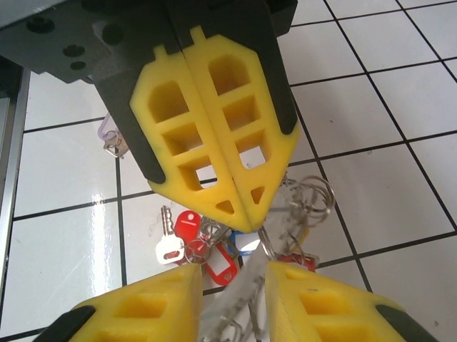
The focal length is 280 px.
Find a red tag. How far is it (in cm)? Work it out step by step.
Location: (221, 267)
Edge pixels: (211, 254), (230, 280)
Span in pixels = √((230 − 211)² + (280 − 254)²) = 32 px
Actual span ≈ 2.7 cm
Depth = focal length × actual span ÷ span in pixels = 280 × 2.7 ÷ 32 = 23.6 cm
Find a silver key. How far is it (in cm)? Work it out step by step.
Location: (170, 244)
Edge pixels: (169, 209), (169, 262)
Span in pixels = 262 − 209 = 53 px
Actual span ≈ 4.8 cm
Depth = focal length × actual span ÷ span in pixels = 280 × 4.8 ÷ 53 = 25.4 cm
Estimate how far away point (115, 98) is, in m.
0.08
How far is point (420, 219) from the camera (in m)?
0.26
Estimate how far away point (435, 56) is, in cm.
35.0
